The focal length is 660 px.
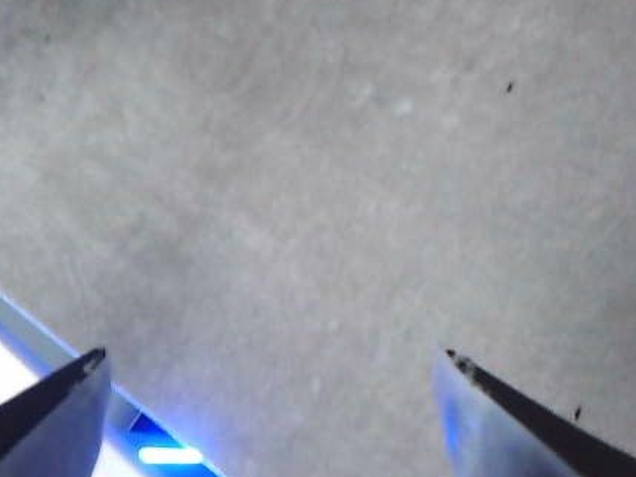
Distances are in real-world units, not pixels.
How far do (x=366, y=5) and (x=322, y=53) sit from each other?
0.038 metres

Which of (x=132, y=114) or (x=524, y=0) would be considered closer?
(x=524, y=0)

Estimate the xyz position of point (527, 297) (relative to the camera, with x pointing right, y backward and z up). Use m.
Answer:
(0.103, -0.335, -0.029)

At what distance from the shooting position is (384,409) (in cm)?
34.2

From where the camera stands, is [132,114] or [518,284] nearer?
[518,284]

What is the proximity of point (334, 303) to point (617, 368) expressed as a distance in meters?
0.139

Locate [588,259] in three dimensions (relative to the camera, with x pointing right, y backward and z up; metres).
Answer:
(0.131, -0.332, -0.010)

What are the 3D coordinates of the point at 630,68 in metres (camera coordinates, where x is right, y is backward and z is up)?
(0.157, -0.344, 0.085)

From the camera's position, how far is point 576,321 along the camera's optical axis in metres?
0.328

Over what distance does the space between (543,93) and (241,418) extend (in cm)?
23.4

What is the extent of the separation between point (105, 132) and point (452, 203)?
0.220m

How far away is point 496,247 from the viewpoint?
344 millimetres

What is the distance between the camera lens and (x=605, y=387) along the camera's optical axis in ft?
1.046

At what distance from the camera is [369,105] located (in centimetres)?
37.6

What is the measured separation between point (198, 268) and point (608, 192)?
22.0 centimetres

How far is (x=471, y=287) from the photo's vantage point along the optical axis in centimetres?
34.3

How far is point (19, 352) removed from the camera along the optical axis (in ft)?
1.316

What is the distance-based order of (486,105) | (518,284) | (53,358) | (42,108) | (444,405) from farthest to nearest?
(42,108), (53,358), (486,105), (518,284), (444,405)

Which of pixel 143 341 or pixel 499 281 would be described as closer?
pixel 499 281

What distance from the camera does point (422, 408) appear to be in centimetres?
33.7

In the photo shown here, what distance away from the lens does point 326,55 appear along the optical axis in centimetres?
38.8

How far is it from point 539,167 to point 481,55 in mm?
70

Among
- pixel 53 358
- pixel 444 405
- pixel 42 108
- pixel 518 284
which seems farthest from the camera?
pixel 42 108
